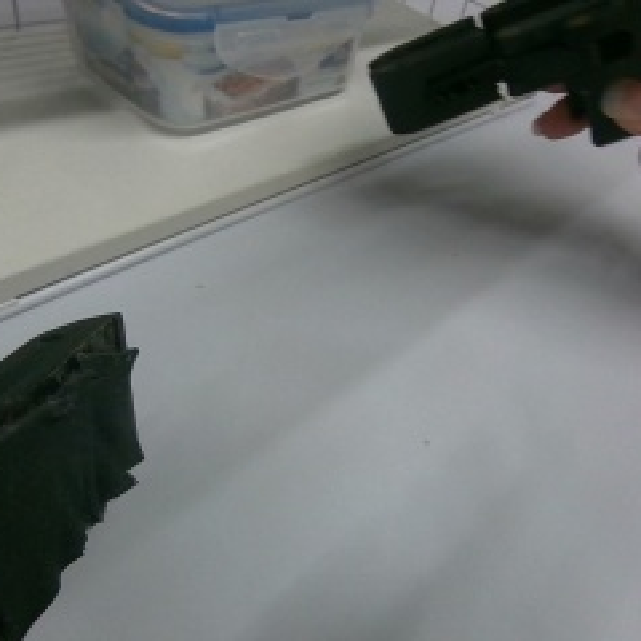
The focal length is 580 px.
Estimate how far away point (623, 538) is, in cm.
16.8
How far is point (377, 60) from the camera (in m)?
0.203
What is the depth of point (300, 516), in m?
0.153
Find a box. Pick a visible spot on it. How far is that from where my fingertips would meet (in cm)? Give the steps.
Where the fingertips would meet: pixel (404, 359), depth ≈ 11.4 cm
Box: pixel (212, 62), depth ≈ 21.9 cm
Forward = object depth − fingertip depth = 21.9 − 11.4 = 10.5 cm
Right of the fingertips ≈ -6.4 cm
Down from the fingertips ≈ -10.6 cm
Straight-line distance = √(forward² + right² + down²) = √(10.5² + (-6.4)² + (-10.6)²) = 16.2 cm
